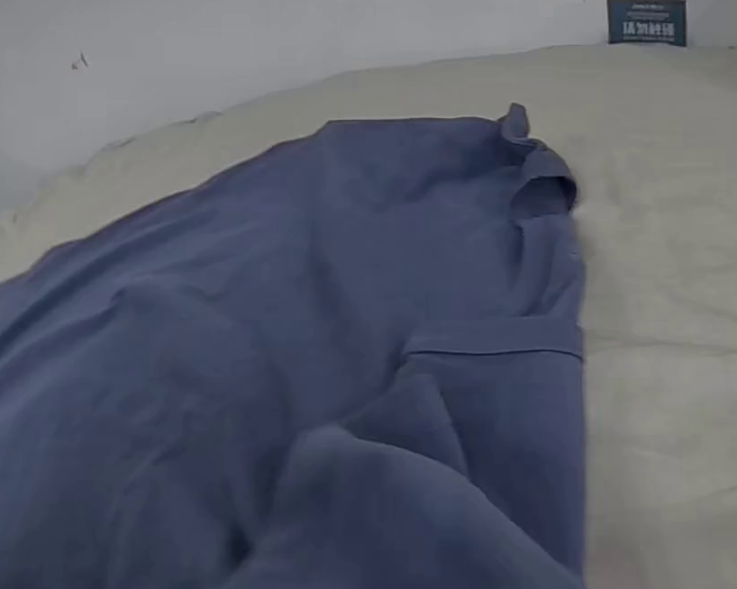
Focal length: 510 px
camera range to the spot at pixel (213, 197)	17 inches.
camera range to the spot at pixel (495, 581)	4 inches.
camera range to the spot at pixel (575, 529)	5 inches.
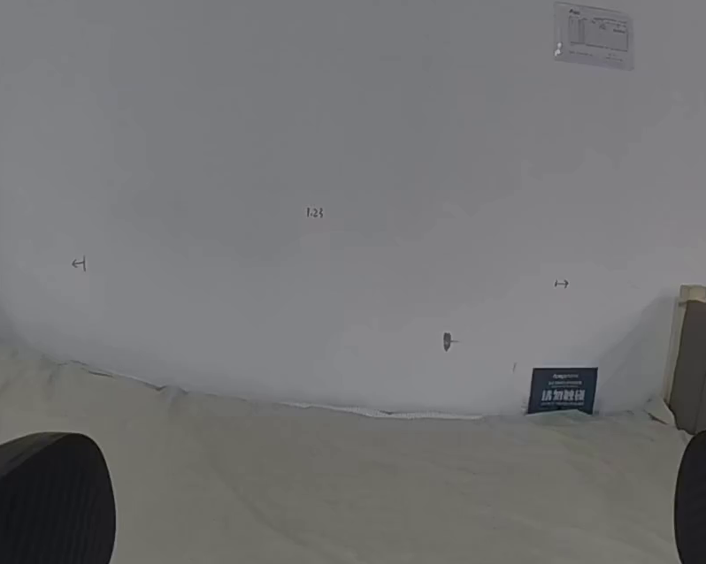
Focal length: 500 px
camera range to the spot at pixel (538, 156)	44 inches.
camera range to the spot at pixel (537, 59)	43 inches.
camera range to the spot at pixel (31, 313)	51 inches.
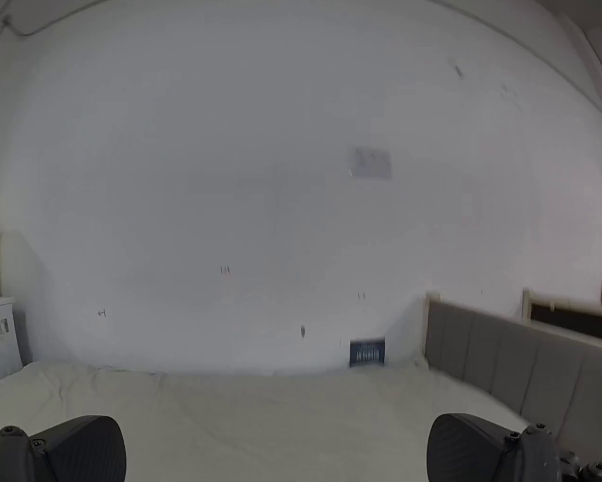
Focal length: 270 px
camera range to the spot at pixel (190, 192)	45 inches.
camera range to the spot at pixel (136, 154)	45 inches.
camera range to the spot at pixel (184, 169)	46 inches.
